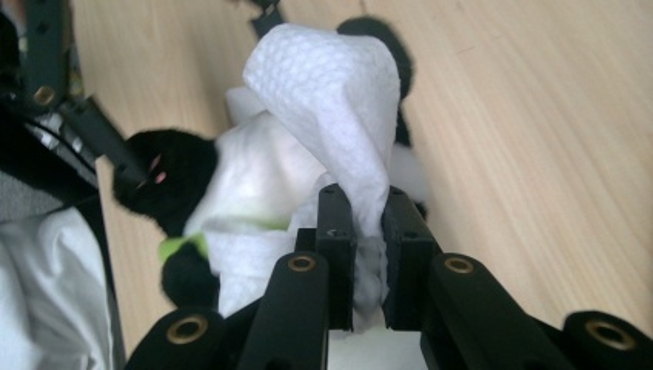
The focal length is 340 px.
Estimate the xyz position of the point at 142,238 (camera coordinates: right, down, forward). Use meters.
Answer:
(-0.140, 0.041, 0.253)

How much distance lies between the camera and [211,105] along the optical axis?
0.284 metres

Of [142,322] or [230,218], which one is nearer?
[230,218]

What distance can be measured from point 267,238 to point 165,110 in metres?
0.232

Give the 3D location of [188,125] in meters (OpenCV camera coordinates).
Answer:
(-0.115, -0.050, 0.280)

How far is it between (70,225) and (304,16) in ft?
1.025

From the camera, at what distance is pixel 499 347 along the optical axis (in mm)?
47

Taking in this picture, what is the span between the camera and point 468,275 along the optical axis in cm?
6.4

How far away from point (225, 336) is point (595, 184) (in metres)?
0.291

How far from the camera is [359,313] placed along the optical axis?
86mm

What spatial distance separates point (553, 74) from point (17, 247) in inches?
19.75

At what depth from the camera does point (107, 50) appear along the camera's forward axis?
308mm

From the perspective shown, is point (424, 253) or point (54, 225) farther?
point (54, 225)

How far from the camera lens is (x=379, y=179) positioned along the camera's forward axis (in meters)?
0.089

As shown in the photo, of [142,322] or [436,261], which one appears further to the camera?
[142,322]

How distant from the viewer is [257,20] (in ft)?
0.521

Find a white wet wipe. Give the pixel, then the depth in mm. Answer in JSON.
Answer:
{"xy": [331, 99], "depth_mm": 79}

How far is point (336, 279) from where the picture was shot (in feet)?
0.246
